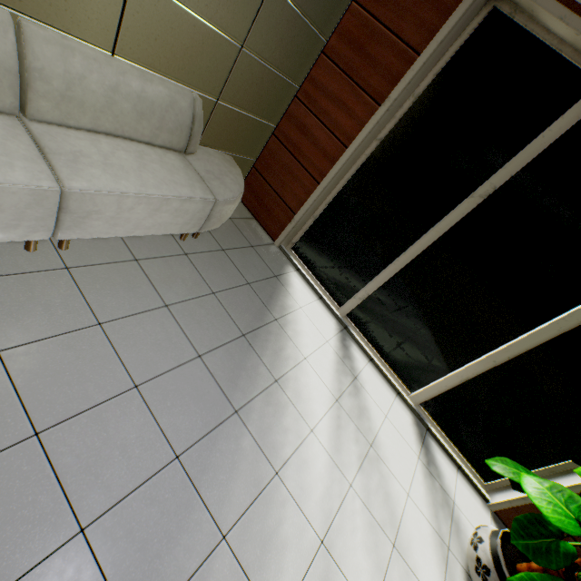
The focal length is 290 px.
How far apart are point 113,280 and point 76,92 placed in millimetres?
1277

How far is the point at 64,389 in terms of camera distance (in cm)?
161

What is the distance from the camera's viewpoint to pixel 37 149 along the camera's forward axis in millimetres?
1778

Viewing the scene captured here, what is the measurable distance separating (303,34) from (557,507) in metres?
4.49

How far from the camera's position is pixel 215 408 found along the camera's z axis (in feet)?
6.74

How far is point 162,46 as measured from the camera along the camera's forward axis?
224 cm

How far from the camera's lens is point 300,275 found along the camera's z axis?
394 cm

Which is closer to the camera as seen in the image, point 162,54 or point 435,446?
point 162,54

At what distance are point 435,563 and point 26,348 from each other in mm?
3307

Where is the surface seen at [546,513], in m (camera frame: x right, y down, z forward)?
(1.73, 1.51, 1.96)

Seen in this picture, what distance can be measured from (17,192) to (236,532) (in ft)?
7.41

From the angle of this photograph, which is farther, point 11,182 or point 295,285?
point 295,285

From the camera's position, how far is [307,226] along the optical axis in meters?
3.94

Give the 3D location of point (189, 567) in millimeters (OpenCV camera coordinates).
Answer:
(-507, 1389, 1455)

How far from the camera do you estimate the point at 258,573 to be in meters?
1.61

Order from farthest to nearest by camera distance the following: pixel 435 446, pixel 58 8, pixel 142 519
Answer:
pixel 435 446, pixel 58 8, pixel 142 519

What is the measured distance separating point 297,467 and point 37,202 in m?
2.41

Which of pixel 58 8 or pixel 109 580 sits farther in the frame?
pixel 58 8

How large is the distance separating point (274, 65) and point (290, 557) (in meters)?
4.12

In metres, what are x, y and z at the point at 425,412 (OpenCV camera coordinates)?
(1.65, 1.50, 3.56)

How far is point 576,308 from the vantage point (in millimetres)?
2609

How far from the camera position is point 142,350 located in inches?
79.0

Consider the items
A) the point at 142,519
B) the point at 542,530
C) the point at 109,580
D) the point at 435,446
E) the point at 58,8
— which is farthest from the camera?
the point at 435,446
